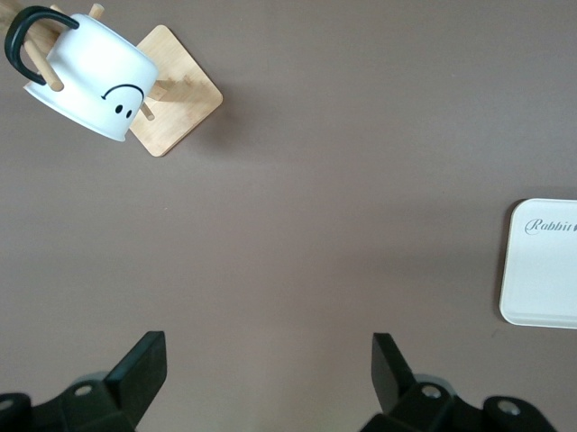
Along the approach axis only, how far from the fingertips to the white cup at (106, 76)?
173 mm.
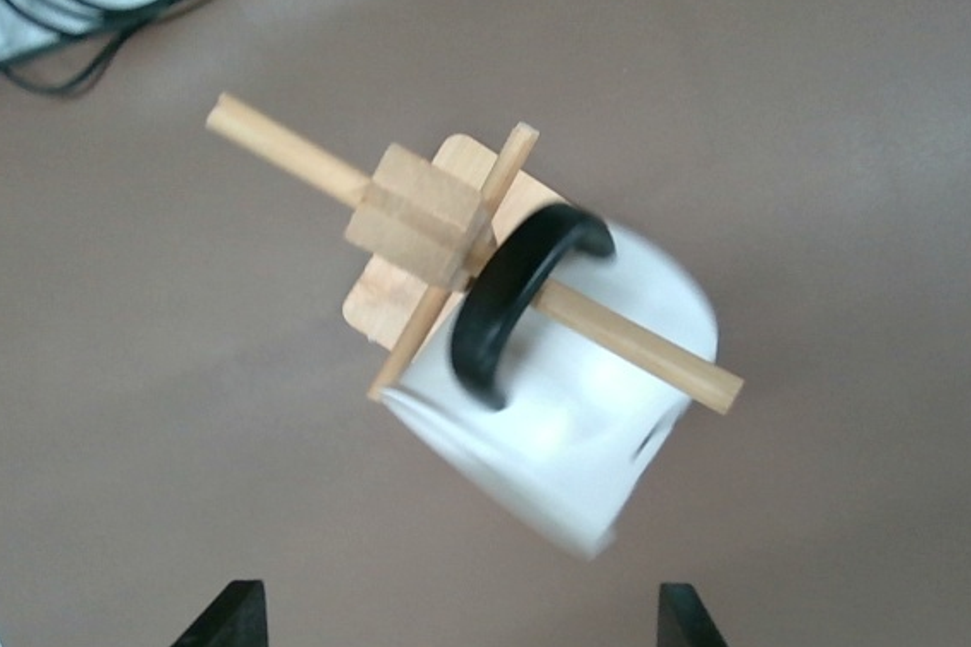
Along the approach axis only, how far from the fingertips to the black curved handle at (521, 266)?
18 mm.
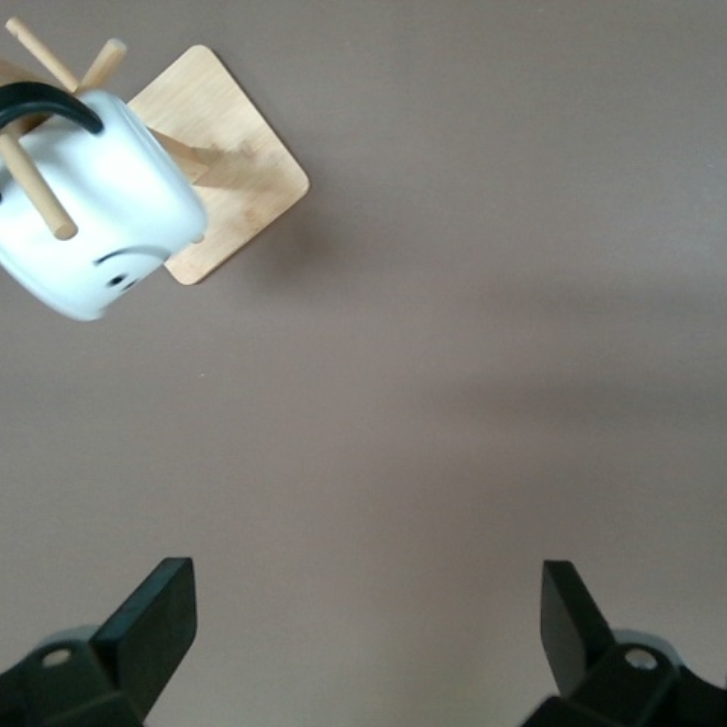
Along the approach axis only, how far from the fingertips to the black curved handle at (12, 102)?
97 mm.
